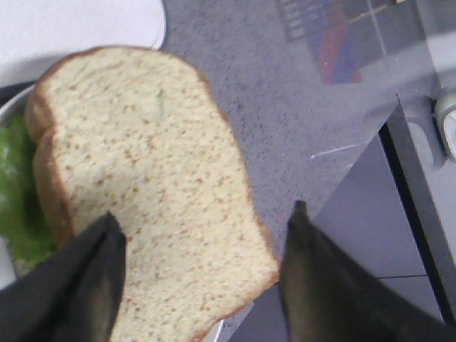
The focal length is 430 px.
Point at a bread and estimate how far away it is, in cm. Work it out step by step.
Position in the image: (130, 131)
Edge pixels: (89, 50), (204, 335)
Span in pixels = √((204 − 89)² + (335 − 50)²) = 307 px
Physical span ≈ 13.9 cm
Depth = focal length × physical span ÷ span in pixels = 430 × 13.9 ÷ 307 = 19.5 cm
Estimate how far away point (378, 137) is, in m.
0.945
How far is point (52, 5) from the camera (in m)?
0.241
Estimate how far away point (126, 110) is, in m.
0.198
